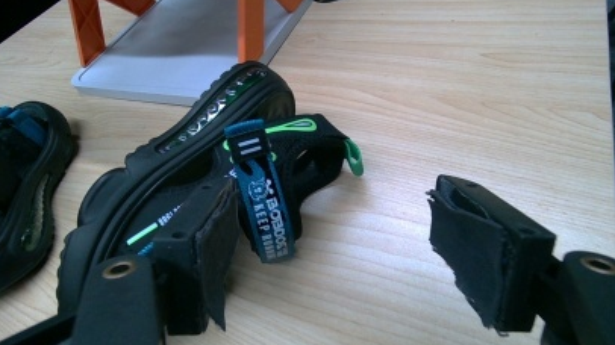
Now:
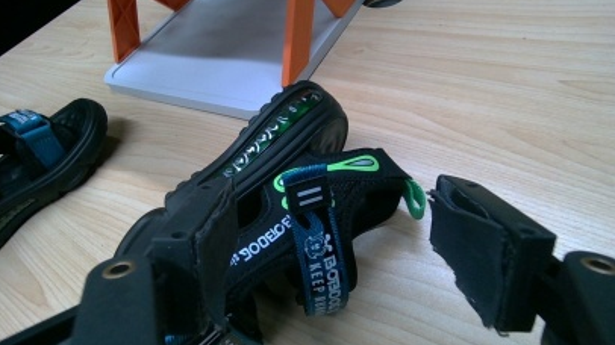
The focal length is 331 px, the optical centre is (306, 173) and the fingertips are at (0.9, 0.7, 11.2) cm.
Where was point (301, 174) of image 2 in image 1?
[240, 127]
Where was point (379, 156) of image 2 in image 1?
[317, 119]
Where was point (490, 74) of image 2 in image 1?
[423, 53]
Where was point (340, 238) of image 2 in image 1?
[280, 184]
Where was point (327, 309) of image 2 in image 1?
[276, 249]
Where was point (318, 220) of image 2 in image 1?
[259, 167]
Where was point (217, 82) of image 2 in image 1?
[180, 77]
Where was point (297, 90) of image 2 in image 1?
[244, 67]
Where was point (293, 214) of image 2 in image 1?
[236, 164]
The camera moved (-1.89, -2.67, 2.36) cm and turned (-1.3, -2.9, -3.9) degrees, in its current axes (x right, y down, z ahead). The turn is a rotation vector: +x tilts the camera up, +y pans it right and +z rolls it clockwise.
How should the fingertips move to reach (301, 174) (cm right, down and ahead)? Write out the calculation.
Same point in image 1: (240, 127)
Lens distortion: small
Without the rotation = (240, 127) rotated by (1.3, 2.9, 3.9) degrees = (261, 116)
Shift in y = 116 - 174 = -58 px
Pixels from centre = 116 - 173 = -57 px
Depth = (focal length · move down - pixels from centre · move ahead) / shift = (331 · (-2.67) - (-57) · 2.36) / (-58) = (-883.77 - (-134.52)) / (-58) = -749.25 / (-58) = 12.9 cm
Right of the camera = (x - centre x) · depth / focal length = (301 - 306) · 12.9 / 331 = -0.2 cm
Down from the camera = (y - centre y) · depth / focal length = (174 - 173) · 12.9 / 331 = 0.0 cm
From the fingertips = (right, down, depth) - fingertips = (-0.2, 0.0, 12.9) - (0.9, 0.7, 11.2) = (-1.1, -0.7, 1.7) cm
Is that point where the fingertips would close? no
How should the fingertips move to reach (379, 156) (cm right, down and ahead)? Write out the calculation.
Same point in image 1: (317, 119)
Lens distortion: small
Without the rotation = (317, 119) rotated by (1.3, 2.9, 3.9) degrees = (338, 113)
Shift in y = 113 - 156 = -43 px
Pixels from centre = 113 - 173 = -60 px
Depth = (focal length · move down - pixels from centre · move ahead) / shift = (331 · (-2.67) - (-60) · 2.36) / (-43) = (-883.77 - (-141.6)) / (-43) = -742.17 / (-43) = 17.3 cm
Right of the camera = (x - centre x) · depth / focal length = (379 - 306) · 17.3 / 331 = 3.8 cm
Down from the camera = (y - centre y) · depth / focal length = (156 - 173) · 17.3 / 331 = -0.9 cm
From the fingertips = (right, down, depth) - fingertips = (3.8, -0.9, 17.3) - (0.9, 0.7, 11.2) = (2.9, -1.6, 6.1) cm
Is that point where the fingertips would close? no
